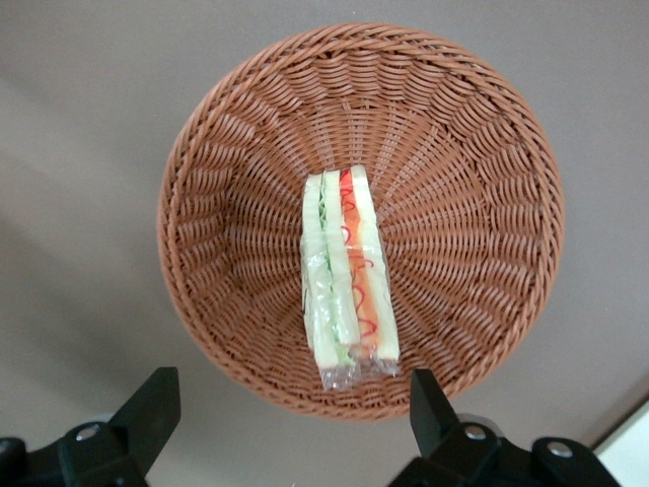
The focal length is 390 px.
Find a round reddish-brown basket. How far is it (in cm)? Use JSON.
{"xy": [224, 255], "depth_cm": 33.2}
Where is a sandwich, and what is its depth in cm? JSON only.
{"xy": [345, 279], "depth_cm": 24.1}
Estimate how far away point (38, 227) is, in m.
0.349
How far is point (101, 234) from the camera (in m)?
0.348
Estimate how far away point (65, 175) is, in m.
0.336
